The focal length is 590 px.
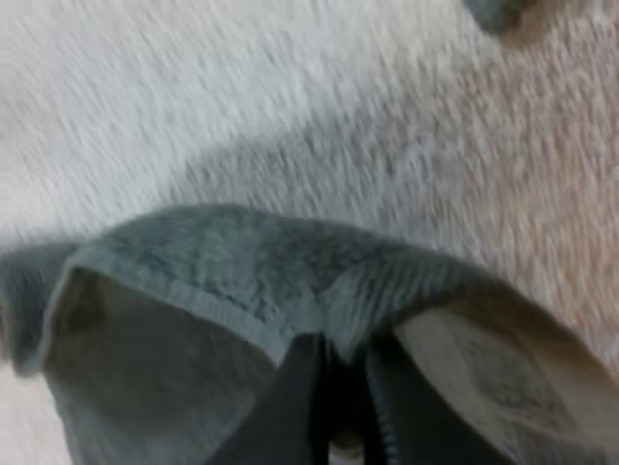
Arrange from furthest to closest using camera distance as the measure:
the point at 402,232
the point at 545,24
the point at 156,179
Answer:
1. the point at 156,179
2. the point at 402,232
3. the point at 545,24

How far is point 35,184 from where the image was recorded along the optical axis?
0.959 feet

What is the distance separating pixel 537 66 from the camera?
18.1 centimetres

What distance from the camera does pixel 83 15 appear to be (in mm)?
252

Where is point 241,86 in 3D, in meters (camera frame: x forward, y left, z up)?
(0.227, 0.029, 0.060)

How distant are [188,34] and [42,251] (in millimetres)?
145

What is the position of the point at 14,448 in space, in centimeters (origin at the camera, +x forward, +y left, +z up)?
(35.9, 18.3, -12.5)

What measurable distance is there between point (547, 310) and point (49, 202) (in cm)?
23.2

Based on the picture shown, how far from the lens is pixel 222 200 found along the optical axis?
0.245m

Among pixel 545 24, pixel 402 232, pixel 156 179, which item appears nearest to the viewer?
pixel 545 24

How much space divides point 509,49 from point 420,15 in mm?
31

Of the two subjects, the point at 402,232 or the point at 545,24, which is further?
the point at 402,232

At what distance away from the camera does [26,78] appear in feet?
0.906

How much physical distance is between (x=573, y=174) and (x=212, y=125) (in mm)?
135

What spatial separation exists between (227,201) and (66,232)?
99 millimetres

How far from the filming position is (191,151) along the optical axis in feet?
0.805

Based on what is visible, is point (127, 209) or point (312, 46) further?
point (127, 209)

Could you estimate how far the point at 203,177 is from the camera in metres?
0.246

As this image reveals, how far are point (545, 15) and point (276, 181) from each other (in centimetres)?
10.9

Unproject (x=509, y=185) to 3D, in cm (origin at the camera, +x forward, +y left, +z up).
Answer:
(19.3, -6.3, 1.8)

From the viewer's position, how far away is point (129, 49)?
0.807ft

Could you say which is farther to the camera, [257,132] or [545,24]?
[257,132]

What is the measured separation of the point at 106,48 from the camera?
25.1cm
